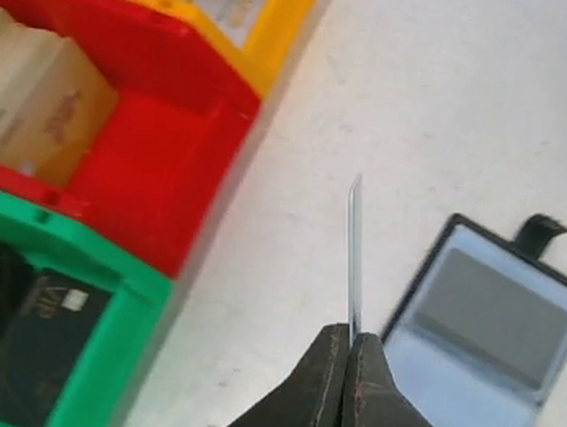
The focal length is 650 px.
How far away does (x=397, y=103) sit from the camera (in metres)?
0.432

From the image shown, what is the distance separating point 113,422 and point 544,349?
25.0 cm

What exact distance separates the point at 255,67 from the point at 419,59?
124 millimetres

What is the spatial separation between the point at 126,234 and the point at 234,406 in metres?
0.111

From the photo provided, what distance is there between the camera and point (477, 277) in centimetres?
38.1

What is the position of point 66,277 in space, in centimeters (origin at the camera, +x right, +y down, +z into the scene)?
(-12.2, 3.7, 38.3)

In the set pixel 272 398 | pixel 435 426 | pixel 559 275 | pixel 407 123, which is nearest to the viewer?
pixel 272 398

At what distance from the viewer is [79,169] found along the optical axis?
41.0 cm

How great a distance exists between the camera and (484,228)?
39.7 cm

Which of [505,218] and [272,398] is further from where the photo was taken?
[505,218]

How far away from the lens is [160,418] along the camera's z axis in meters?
0.358

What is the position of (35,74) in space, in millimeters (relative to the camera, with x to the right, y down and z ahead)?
(-135, -75, 382)

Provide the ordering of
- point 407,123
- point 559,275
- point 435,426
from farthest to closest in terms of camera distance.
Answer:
point 407,123, point 559,275, point 435,426

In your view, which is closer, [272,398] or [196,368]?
[272,398]

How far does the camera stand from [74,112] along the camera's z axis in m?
0.399

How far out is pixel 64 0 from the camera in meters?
0.373

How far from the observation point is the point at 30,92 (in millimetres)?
378

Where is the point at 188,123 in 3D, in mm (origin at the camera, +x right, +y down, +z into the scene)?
(-58, -55, 419)

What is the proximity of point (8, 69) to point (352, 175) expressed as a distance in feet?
0.664

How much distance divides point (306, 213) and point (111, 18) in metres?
0.151

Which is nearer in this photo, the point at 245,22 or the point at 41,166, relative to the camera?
the point at 41,166

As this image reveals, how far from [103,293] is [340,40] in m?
0.228

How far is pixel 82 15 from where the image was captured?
0.377 m
